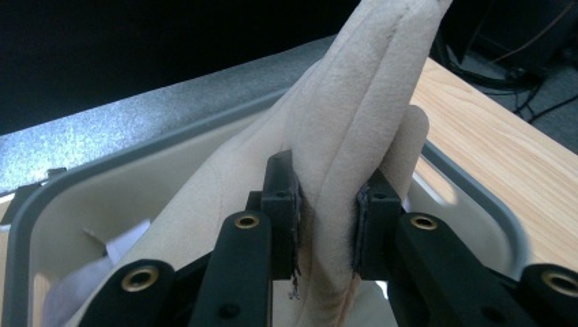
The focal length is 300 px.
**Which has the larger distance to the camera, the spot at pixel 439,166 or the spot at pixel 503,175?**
the spot at pixel 503,175

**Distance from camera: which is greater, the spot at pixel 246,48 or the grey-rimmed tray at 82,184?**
the spot at pixel 246,48

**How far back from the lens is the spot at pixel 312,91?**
9.1 cm

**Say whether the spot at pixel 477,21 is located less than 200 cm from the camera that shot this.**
yes

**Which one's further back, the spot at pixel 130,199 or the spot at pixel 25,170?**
the spot at pixel 25,170

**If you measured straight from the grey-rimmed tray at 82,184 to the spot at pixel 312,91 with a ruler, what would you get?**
19.9 cm

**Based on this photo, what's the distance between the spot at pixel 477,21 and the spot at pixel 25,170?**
178.6 cm

